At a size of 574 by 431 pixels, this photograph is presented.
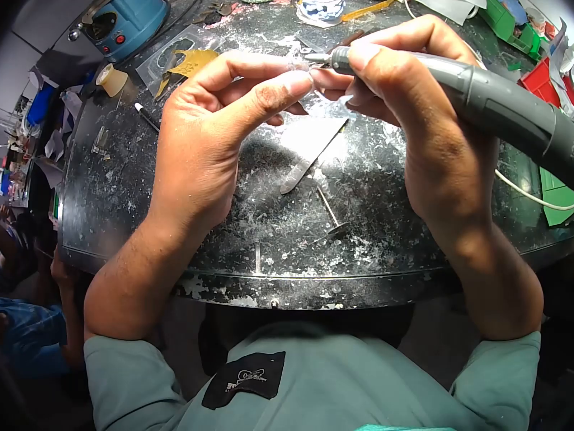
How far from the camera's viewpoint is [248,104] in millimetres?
108

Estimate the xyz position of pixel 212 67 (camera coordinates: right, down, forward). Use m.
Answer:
(-0.047, -0.091, 0.108)

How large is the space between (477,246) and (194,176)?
0.553 ft

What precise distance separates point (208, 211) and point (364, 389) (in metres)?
0.245

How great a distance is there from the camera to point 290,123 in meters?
0.211

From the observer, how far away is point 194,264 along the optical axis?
21.4 centimetres

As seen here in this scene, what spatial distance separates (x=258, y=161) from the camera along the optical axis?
0.694 feet

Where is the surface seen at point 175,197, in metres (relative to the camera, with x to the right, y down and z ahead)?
(-0.064, -0.010, 0.116)

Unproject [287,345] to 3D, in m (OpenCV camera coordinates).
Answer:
(-0.002, 0.190, 0.283)

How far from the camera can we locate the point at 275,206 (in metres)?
0.206

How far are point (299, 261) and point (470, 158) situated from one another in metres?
0.164

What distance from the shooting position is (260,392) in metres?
0.170

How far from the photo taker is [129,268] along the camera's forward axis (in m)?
0.138

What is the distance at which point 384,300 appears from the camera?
18.9 cm

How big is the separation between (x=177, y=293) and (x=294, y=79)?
0.233m

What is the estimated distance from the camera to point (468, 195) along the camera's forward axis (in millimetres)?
76
